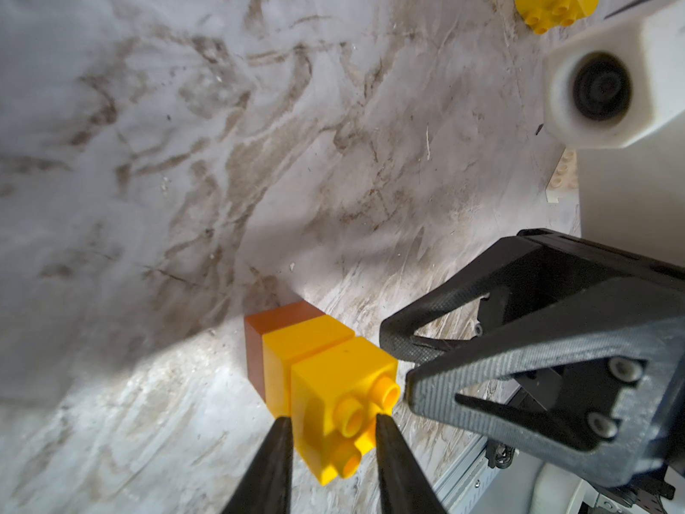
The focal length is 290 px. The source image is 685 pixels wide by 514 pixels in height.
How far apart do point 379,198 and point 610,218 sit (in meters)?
0.099

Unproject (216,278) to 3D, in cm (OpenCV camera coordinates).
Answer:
(-5.1, 0.8, 11.5)

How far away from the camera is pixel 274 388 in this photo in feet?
0.350

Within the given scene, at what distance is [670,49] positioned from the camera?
7.6cm

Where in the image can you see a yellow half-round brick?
(553, 13)

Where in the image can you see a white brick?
(562, 175)

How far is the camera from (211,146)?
0.105m

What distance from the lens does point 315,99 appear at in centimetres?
12.7

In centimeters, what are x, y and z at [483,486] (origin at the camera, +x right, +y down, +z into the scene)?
(19.4, 29.6, 39.2)

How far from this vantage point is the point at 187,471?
12.2 centimetres

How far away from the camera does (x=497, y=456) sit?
37.0cm

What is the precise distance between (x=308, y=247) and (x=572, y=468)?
5.01 inches

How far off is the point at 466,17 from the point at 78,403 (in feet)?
0.844

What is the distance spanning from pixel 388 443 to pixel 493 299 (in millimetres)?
90

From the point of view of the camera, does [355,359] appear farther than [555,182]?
No

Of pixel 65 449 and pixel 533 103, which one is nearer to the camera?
pixel 65 449

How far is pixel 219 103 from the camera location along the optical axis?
0.104 meters

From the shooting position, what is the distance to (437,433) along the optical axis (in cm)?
27.2

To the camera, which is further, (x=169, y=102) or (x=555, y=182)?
(x=555, y=182)
